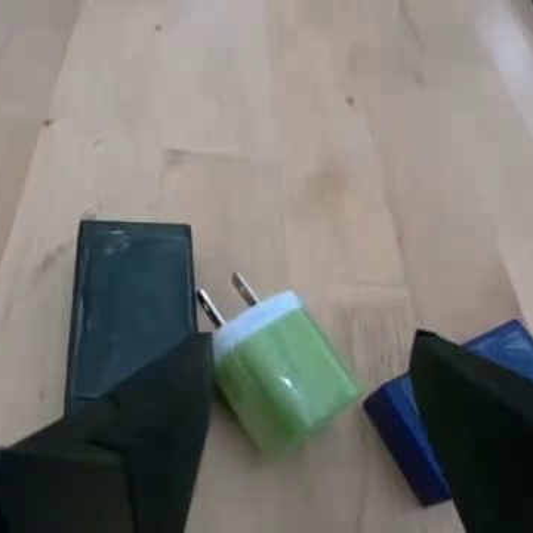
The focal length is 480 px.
**Question:** In the camera image, the flat black block near (132, 308) is absent from which side of the green charger plug: right or left?
**Answer:** right

**Question:** If the dark blue block near (517, 351) drifted to the left in the image, would it gain clearance from the green charger plug?
**Answer:** no

**Question:** Using clock directions with 12 straight ahead, is the flat black block near (132, 308) nearer 9 o'clock or 3 o'clock for someone behind the camera facing the same way?
**Answer:** 9 o'clock

**Question:** Sweeping left in the camera image, does the gripper travel toward or away from the dark blue block near (517, 351)?
**Answer:** away from

